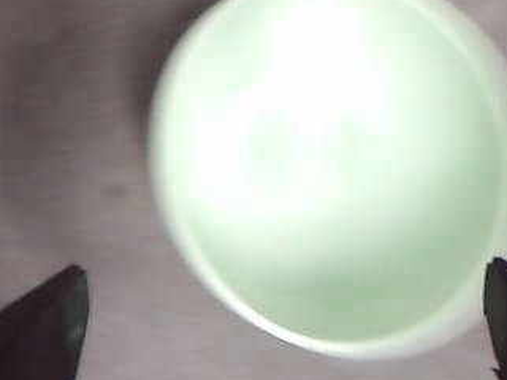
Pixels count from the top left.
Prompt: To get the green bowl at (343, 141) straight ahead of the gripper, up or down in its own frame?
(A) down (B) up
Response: A

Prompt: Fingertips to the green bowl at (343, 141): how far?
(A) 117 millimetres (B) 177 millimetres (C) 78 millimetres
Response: B

